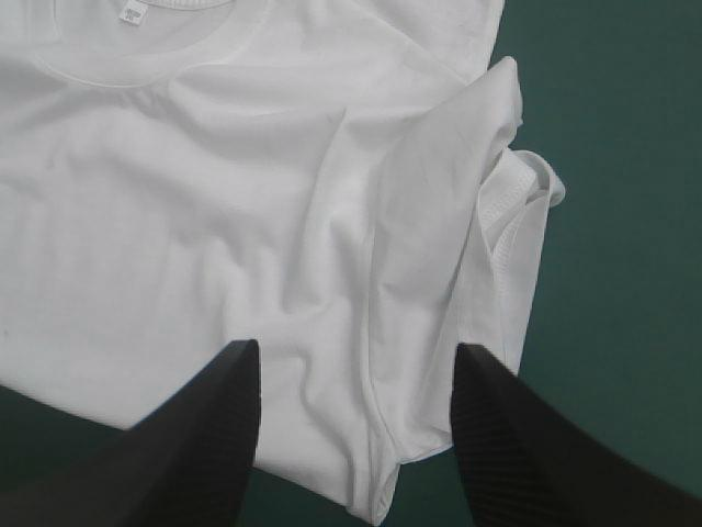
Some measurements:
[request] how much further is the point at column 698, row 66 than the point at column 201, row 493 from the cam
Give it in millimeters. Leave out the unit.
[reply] 213
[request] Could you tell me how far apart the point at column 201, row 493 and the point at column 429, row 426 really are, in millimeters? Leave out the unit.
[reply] 229
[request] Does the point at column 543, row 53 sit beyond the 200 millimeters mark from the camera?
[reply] yes
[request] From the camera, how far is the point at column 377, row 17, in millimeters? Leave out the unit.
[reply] 336
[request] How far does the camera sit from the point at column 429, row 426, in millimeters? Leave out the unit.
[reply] 292
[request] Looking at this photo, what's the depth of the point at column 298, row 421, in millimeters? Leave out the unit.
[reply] 306
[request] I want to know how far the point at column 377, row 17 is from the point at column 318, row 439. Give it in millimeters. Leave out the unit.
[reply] 253
